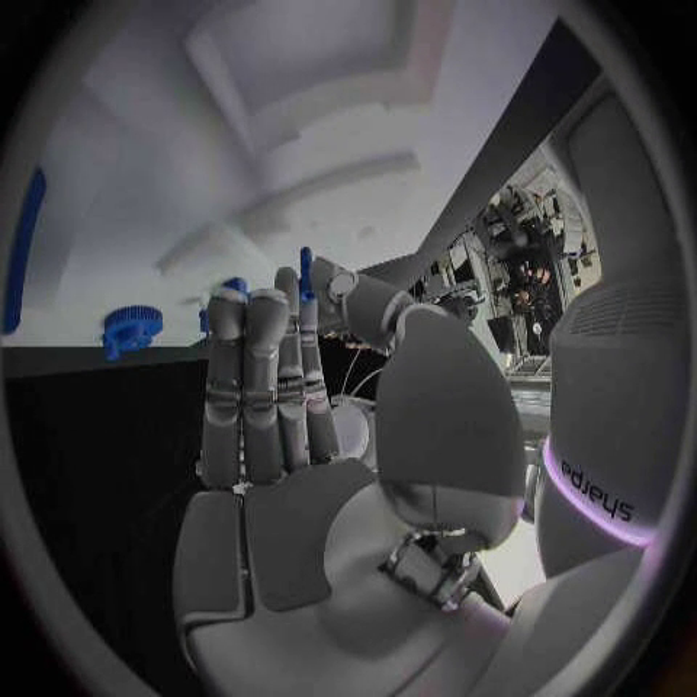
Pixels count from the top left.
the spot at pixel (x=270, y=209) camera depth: 10.0 centimetres
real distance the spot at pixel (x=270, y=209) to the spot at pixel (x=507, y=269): 290.2 centimetres
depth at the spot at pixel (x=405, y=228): 17.9 centimetres
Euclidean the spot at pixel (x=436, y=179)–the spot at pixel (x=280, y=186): 10.9 centimetres
